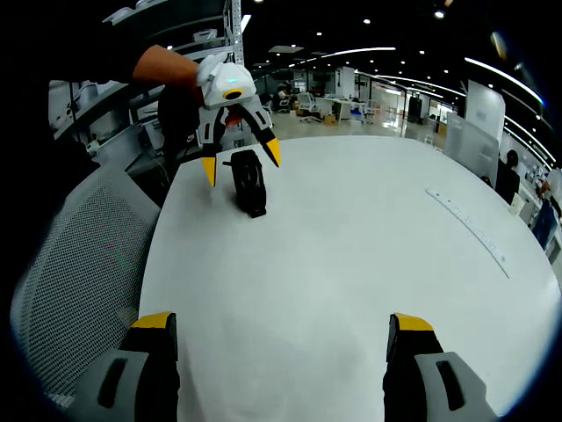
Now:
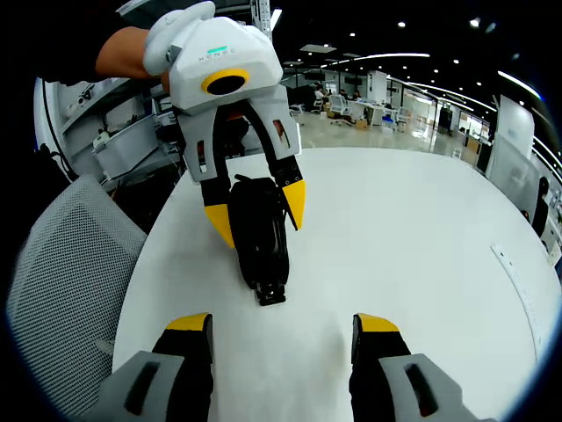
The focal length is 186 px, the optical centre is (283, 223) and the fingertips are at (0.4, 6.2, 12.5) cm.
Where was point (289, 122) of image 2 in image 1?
[264, 112]
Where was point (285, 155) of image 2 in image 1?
[265, 127]
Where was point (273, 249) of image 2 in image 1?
[255, 184]
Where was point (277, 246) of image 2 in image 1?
[259, 183]
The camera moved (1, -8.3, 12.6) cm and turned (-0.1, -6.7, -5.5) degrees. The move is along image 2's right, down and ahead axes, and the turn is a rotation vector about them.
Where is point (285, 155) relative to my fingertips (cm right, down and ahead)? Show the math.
Same point in image 1: (265, 127)
Lens distortion: too large to triangulate
Depth by eye ≈ 14.3 cm
Right of the camera ≈ 0.2 cm
Down from the camera ≈ -5.5 cm
Offset = (right, down, depth) - fingertips = (0.2, -5.5, 14.3) - (0.4, 6.2, 12.5) = (-0.2, -11.7, 1.8) cm
Would closing now pinch that exact spot? no
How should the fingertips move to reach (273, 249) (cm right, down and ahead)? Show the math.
Same point in image 1: (255, 184)
Lens distortion: small
With the camera's turn undone = (255, 184) rotated by (0.1, 6.7, 5.5) degrees = (281, 183)
Disparity in y = 183 - 249 = -66 px
Pixels from centre = 183 - 223 = -40 px
Depth = (focal length * move down - pixels from centre * move ahead) / disparity = (186 * (-8.3) - (-40) * 12.6) / (-66) = (-1543.8 - (-504)) / (-66) = -1039.8 / (-66) = 15.8 cm
Right of the camera = (x - centre x) * depth / focal length = (273 - 283) * 15.8 / 186 = -0.8 cm
Down from the camera = (y - centre y) * depth / focal length = (249 - 223) * 15.8 / 186 = 2.2 cm
Offset = (right, down, depth) - fingertips = (-0.8, 2.2, 15.8) - (0.4, 6.2, 12.5) = (-1.2, -4.0, 3.3) cm
Would closing now pinch that exact spot? no
